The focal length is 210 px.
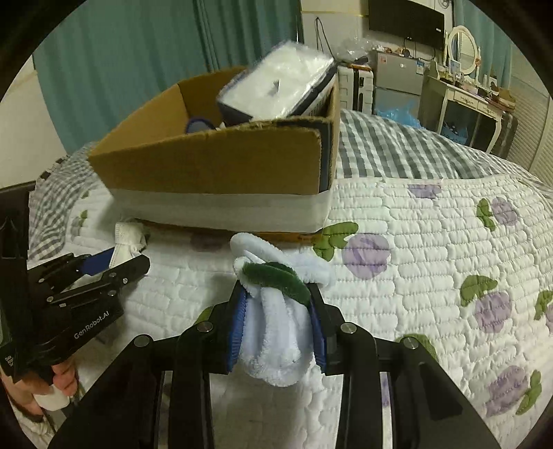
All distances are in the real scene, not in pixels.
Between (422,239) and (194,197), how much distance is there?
0.655 feet

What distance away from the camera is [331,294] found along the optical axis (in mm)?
157

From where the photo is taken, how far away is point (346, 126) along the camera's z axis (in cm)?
27.8

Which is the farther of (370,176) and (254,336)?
(370,176)

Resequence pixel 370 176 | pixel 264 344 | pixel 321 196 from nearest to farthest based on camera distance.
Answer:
pixel 264 344 < pixel 321 196 < pixel 370 176

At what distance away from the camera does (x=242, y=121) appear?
11.0cm

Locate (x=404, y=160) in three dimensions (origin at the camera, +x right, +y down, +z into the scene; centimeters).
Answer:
(16.6, -9.2, 22.9)

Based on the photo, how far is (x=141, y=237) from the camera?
0.600ft

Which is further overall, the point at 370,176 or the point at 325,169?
the point at 370,176

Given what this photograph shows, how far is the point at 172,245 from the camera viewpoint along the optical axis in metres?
0.20

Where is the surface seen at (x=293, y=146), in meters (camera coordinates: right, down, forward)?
(0.009, -0.043, 0.102)

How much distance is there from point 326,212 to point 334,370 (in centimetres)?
11.0

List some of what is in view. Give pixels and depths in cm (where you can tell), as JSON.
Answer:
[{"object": "green band", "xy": [275, 276]}, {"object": "mirror", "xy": [462, 49]}, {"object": "small fridge", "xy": [397, 79], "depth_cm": 104.2}, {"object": "plastic-wrapped pack", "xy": [280, 86], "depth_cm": 10.5}]

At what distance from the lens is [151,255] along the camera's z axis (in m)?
0.19

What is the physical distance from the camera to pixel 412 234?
0.17 meters

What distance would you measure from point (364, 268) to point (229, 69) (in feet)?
0.90

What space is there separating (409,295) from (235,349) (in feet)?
0.47

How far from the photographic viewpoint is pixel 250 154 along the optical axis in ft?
0.36
